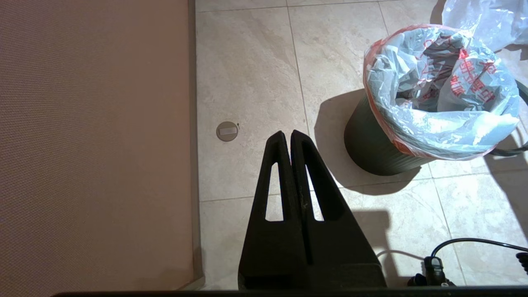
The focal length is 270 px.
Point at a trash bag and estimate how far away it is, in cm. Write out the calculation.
Location: (439, 81)
Opposite edges: (409, 26), (474, 157)
Span in the image = sqrt((474 - 409)^2 + (157 - 26)^2) = 146 px
Physical span: about 26.1 cm
Distance from the camera = focal length * physical span / span in the image = 270 * 26.1 / 146 = 48.3 cm
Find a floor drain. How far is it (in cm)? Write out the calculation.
Location: (228, 129)
Opposite edges: (216, 131), (237, 131)
Span in the image = 237 - 216 = 21 px
Physical span: about 5.7 cm
Distance from the camera = focal length * physical span / span in the image = 270 * 5.7 / 21 = 73.3 cm
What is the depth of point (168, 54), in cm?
56.0
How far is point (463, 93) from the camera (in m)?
0.500
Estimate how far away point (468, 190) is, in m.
0.681
